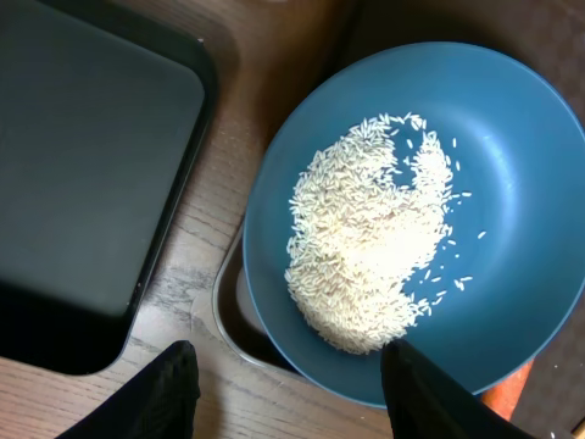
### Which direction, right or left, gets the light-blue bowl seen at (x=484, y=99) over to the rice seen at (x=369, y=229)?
Left.

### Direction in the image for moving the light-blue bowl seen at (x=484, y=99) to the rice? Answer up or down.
Down.

